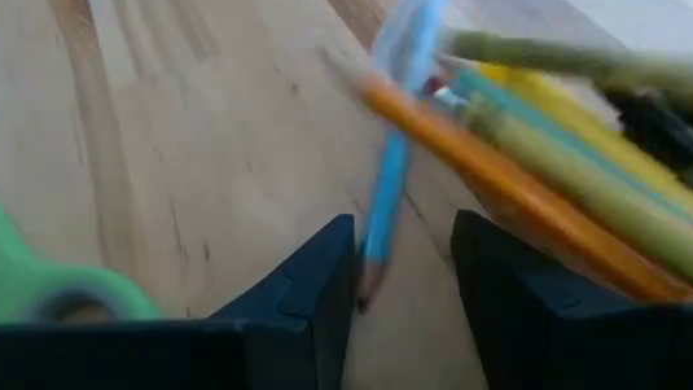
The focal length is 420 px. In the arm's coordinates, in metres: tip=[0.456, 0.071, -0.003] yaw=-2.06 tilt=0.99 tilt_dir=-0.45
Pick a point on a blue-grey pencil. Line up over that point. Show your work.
Blue-grey pencil: at (387, 195)
Where the gripper would land: (405, 233)
Gap right in the picture ≈ -0.004 m
Gap up in the picture ≈ 0.010 m
Picture right, in the arm's axes = (cos(yaw), sin(yaw)) = (cos(-2.06), sin(-2.06)) = (-0.470, -0.883)
Picture up, in the arm's axes = (-sin(yaw), cos(yaw)) = (0.883, -0.470)
Move = gap right * picture right + gap up * picture up = -0.004 * (-0.470, -0.883) + 0.010 * (0.883, -0.470) = (0.011, -0.001) m
Target = tip + move = (0.456, 0.071) + (0.011, -0.001) = (0.467, 0.070) m
Distance to move = sqrt(0.011^2 + (-0.001)^2) = 0.011 m
Lined up to begin with (within 0.02 m)? 0.011 < 0.02, so yes
